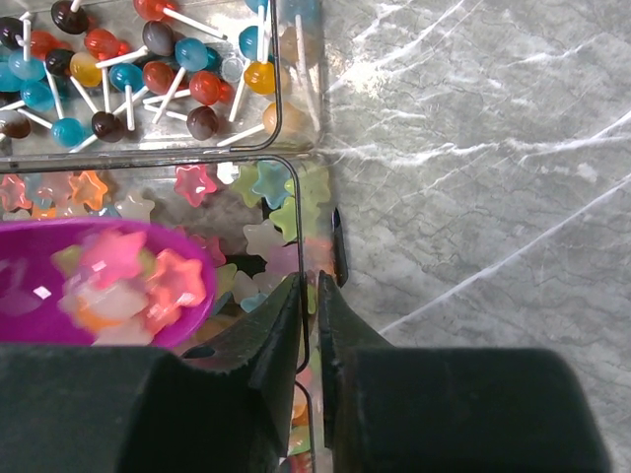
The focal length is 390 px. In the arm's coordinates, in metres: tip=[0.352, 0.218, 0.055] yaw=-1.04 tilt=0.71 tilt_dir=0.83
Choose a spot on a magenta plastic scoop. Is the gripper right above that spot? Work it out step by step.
Magenta plastic scoop: at (32, 283)
Where the gripper would land: (309, 282)
Offset right in the picture ≈ -0.102 m
Offset up in the picture ≈ 0.001 m
Picture right, in the arm's axes = (cos(yaw), sin(yaw)) = (cos(-1.04), sin(-1.04)) = (0.506, -0.862)
Picture up, in the arm's axes = (-sin(yaw), cos(yaw)) = (0.862, 0.506)
Move = offset right · picture right + offset up · picture up = -0.102 · (0.506, -0.862) + 0.001 · (0.862, 0.506) = (-0.051, 0.088) m
Goal = tip + move = (0.352, 0.218) + (-0.051, 0.088) = (0.301, 0.306) m
Length of the move = √((-0.051)² + 0.088²) = 0.102 m
Lined up (within 0.02 m)? 0.102 ≥ 0.02, so no
